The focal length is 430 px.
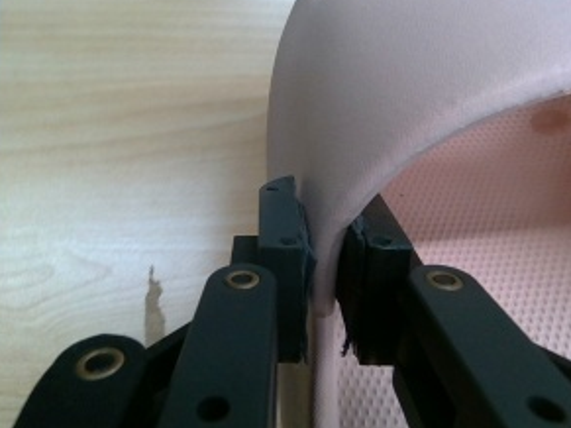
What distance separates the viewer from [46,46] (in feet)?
0.73

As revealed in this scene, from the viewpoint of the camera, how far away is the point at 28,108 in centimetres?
21.2

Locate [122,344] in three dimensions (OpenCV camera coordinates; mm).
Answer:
(-24, 19, 62)

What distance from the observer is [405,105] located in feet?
0.26

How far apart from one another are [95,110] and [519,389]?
8.81 inches

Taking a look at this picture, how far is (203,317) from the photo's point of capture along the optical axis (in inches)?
2.57

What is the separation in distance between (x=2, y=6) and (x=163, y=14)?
3.34 inches

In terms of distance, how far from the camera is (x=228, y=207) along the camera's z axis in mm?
223

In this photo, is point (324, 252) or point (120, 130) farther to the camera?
point (120, 130)

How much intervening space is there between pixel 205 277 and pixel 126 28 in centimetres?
14.8

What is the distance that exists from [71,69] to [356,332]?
8.39 inches

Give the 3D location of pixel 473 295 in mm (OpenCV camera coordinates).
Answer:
(31, 13, 71)

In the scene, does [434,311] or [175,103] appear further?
[175,103]

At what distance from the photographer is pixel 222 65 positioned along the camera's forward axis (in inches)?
9.64

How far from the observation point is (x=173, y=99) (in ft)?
0.76

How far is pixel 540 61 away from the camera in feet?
0.24

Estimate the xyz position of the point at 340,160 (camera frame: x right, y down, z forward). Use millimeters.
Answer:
(11, -11, 88)

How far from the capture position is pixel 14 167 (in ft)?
0.66

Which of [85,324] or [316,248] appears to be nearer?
[316,248]

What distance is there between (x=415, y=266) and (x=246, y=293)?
3.2 centimetres

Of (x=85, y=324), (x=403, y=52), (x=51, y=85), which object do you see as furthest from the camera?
(x=51, y=85)

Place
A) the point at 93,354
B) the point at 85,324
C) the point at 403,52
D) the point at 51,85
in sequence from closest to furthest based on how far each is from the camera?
1. the point at 93,354
2. the point at 403,52
3. the point at 85,324
4. the point at 51,85

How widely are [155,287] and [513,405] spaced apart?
178 mm
